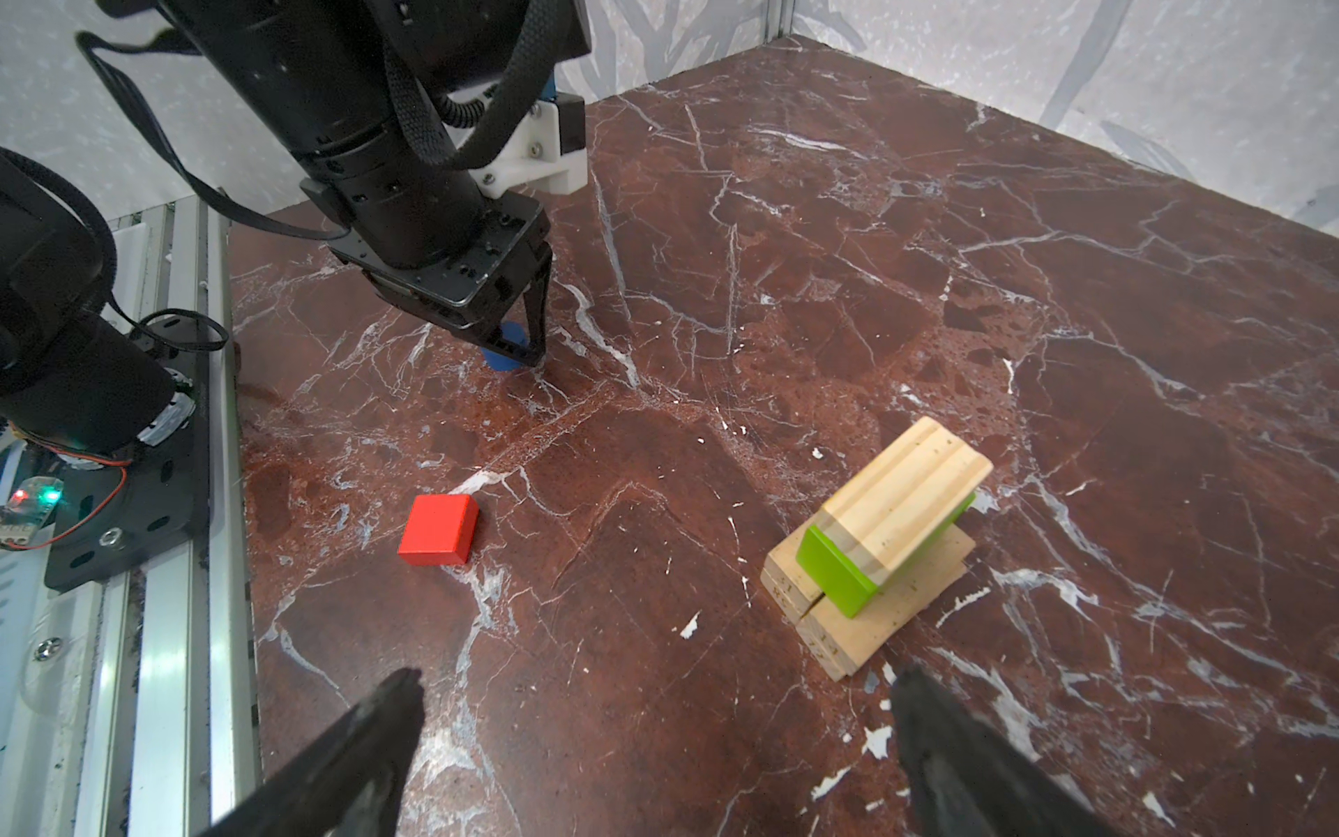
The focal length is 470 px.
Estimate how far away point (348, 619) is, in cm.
23.0
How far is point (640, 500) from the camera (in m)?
0.255
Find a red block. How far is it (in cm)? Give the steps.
Pixel: (443, 515)
Opposite edges: (407, 522), (472, 537)
Apparent span = sqrt((472 - 407)^2 + (537 - 522)^2) = 67 px
Real span: about 3.4 cm
Distance from the camera = focal length * real span / apparent span = 470 * 3.4 / 67 = 23.9 cm
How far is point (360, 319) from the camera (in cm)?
35.8
